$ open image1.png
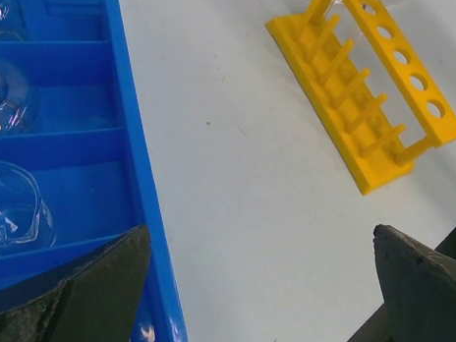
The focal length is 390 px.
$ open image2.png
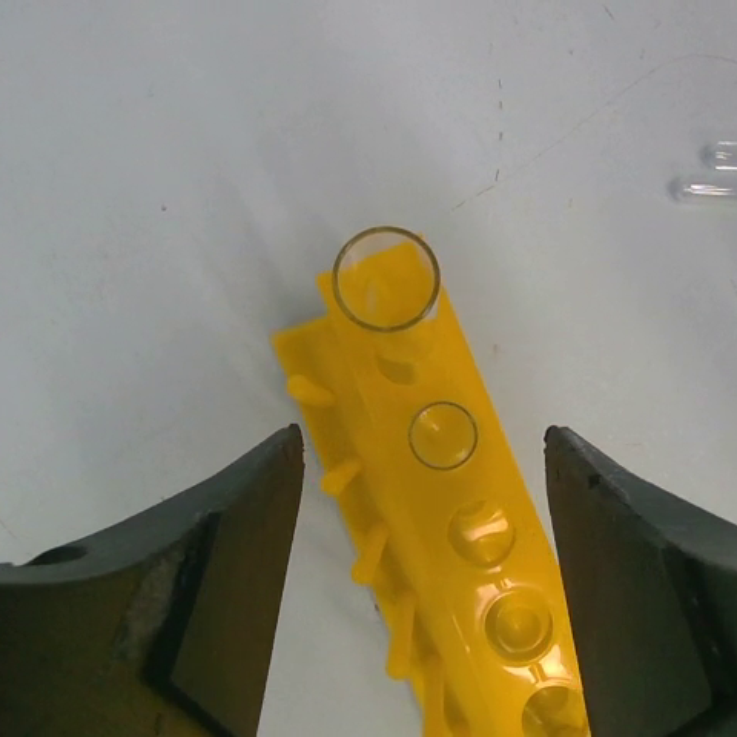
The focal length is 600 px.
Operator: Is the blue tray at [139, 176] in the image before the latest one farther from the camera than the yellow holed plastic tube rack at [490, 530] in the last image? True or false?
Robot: true
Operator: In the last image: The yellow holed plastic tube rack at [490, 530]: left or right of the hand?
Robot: right
